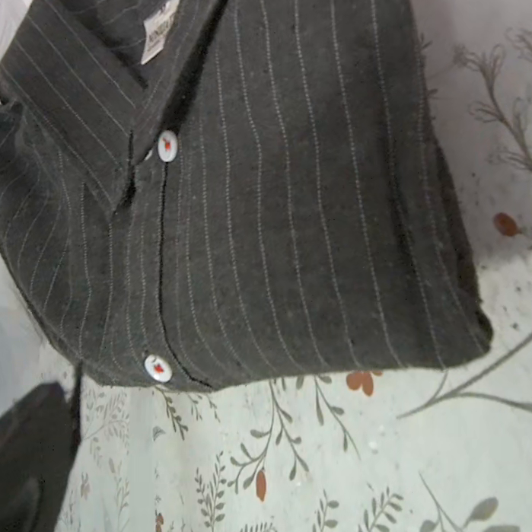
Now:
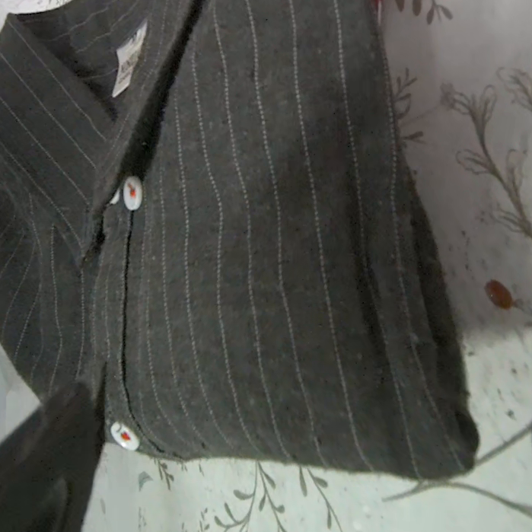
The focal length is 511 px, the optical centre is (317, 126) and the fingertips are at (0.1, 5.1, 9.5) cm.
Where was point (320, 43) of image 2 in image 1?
out of view
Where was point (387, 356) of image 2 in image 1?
[414, 263]
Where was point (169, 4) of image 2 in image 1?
out of view
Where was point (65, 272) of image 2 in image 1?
[94, 227]
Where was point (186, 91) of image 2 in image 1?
[228, 46]
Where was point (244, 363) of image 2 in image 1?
[284, 279]
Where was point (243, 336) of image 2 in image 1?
[283, 256]
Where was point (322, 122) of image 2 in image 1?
[357, 66]
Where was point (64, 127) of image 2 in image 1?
[93, 92]
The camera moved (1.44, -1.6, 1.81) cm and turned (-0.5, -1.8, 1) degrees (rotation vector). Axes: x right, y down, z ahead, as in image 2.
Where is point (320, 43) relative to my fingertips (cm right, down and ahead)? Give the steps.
Match in image 1: out of view, so can't triangulate
Depth ≈ 12.9 cm
Right of the camera = (x − centre x) × depth / focal length = (320 − 317) × 12.9 / 511 = 0.1 cm
Down from the camera = (y − centre y) × depth / focal length = (43 − 126) × 12.9 / 511 = -2.1 cm
From the fingertips = (right, down, depth) − fingertips = (0.1, -2.1, 12.9) − (0.1, 5.1, 9.5) = (0.0, -7.2, 3.4) cm
Between the fingers? no
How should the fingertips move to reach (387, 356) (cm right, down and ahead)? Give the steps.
Match in image 1: (414, 263)
Lens distortion: small
Without the rotation = (414, 263) rotated by (0.5, 1.8, -1) degrees = (433, 257)
Disparity in y = 257 − 356 = -99 px
Pixels from centre = 257 − 126 = 131 px
Depth = (focal length × move down − pixels from centre × move ahead) / disparity = (511 × (-1.6) − 131 × 1.81) / (-99) = (-817.6 − 237.11) / (-99) = -1054.71 / (-99) = 10.7 cm
Right of the camera ≈ 1.5 cm
Down from the camera ≈ 4.5 cm
From the fingertips = (right, down, depth) − fingertips = (1.5, 4.5, 10.7) − (0.1, 5.1, 9.5) = (1.4, -0.6, 1.2) cm
Between the fingers? maybe
